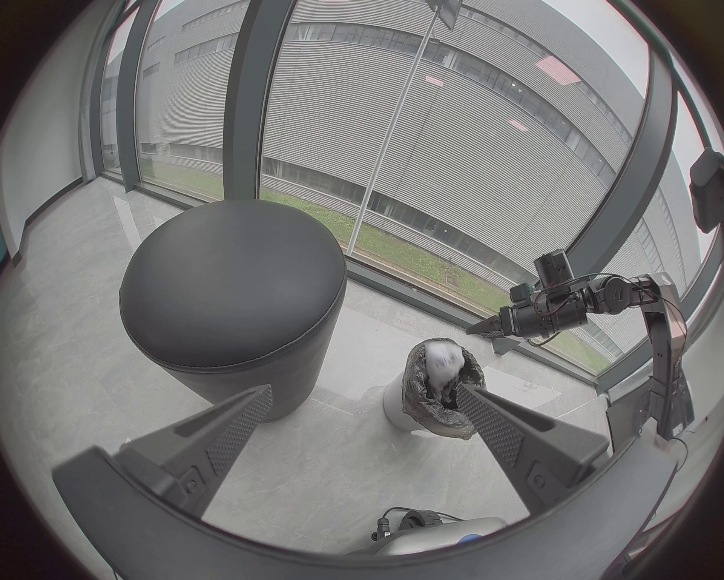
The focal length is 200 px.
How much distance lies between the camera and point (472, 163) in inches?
21.19

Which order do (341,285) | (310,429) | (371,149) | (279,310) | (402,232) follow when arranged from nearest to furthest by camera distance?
(279,310) < (341,285) < (310,429) < (371,149) < (402,232)

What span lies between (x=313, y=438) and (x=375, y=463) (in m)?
0.188

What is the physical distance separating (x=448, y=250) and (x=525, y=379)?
0.816 meters

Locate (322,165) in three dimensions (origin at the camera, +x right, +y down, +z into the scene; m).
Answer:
(-0.154, -0.488, 0.681)

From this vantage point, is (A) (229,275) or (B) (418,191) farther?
(B) (418,191)

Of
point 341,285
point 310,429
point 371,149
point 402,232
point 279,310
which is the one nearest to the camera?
point 279,310

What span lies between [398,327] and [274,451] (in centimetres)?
62.0

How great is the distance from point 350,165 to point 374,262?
436 millimetres

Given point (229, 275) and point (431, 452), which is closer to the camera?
point (229, 275)

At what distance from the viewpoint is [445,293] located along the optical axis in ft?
2.989

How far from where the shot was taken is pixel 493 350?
34.43 inches

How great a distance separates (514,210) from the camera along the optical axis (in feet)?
1.916

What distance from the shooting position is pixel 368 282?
0.900 meters

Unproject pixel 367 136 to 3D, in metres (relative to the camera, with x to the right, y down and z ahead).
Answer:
(0.020, -0.538, 0.577)

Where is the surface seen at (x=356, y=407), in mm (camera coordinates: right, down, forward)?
(-18, 353, 539)

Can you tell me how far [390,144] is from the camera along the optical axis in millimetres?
578

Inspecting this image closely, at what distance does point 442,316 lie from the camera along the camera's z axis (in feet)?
2.981

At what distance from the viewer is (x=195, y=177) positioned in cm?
82.5

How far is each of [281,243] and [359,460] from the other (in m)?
0.572

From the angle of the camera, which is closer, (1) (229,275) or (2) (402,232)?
(1) (229,275)

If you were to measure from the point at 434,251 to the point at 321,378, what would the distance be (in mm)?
656

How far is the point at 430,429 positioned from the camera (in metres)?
0.381
